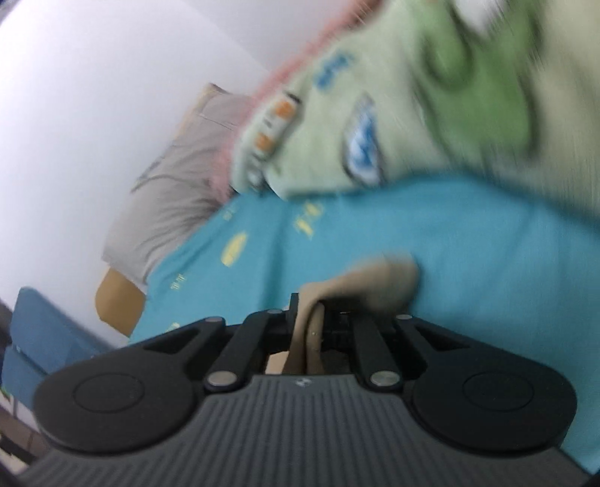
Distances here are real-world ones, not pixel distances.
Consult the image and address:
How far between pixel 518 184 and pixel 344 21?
13.01 inches

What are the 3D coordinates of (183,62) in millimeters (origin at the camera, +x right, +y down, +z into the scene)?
(-456, -639, 842)

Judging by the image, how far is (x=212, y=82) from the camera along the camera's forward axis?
0.90m

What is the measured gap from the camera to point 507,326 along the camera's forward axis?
109mm

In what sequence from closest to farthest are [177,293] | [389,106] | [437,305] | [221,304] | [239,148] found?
[437,305]
[389,106]
[221,304]
[239,148]
[177,293]

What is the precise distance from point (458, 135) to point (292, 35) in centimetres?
78.2

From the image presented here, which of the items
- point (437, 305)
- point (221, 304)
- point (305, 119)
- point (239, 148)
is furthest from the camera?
point (239, 148)

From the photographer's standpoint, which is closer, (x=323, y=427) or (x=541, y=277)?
(x=323, y=427)

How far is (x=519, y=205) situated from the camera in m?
0.14

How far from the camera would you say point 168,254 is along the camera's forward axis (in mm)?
691

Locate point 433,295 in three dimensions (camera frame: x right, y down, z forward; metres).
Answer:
(0.080, 0.040, 0.157)

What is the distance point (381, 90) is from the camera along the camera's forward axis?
0.20 m

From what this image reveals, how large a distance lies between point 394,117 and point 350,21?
224mm

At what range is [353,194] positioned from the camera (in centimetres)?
29.0

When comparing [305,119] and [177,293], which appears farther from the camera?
[177,293]

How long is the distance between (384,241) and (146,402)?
0.671ft

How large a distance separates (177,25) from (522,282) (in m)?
1.24

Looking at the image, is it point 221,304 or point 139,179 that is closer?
point 221,304

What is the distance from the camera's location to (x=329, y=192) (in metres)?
0.33

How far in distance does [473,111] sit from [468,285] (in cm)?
9.8

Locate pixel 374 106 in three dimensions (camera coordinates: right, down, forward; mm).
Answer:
(58, -105, 215)

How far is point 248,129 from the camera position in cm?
42.9

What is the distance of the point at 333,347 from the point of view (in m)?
0.10
